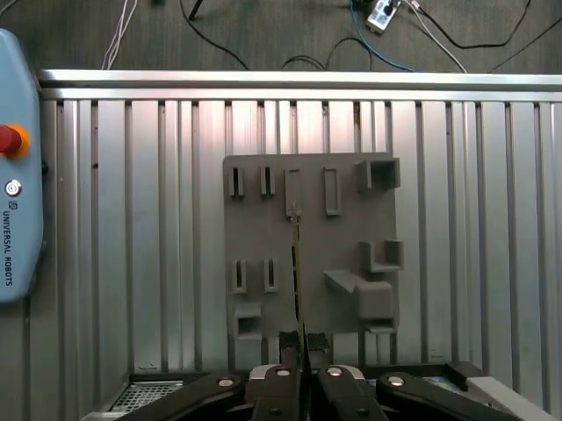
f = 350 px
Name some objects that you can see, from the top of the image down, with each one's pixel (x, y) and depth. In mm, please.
gray plastic block: [344, 203], 421 mm
gray plastic block: [391, 254], 406 mm
gray plastic block: [248, 323], 397 mm

